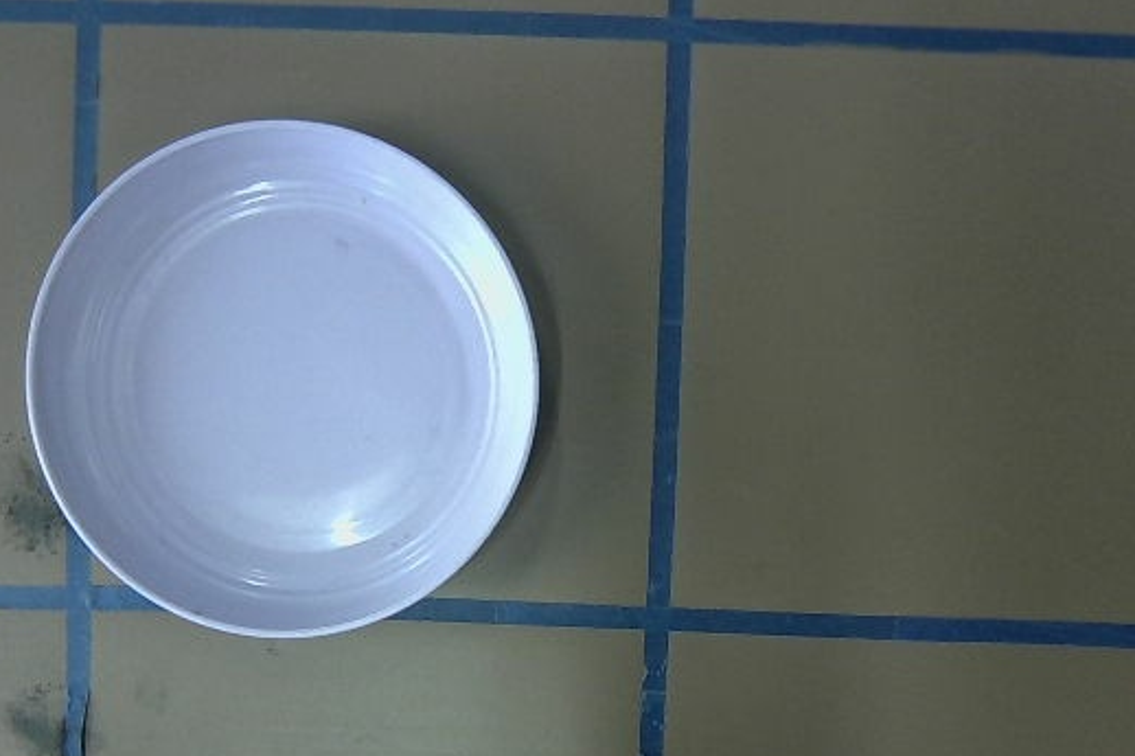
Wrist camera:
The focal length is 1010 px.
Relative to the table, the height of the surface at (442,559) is two centimetres.
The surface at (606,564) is zero centimetres above the table.
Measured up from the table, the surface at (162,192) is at two centimetres.
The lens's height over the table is forty-one centimetres.
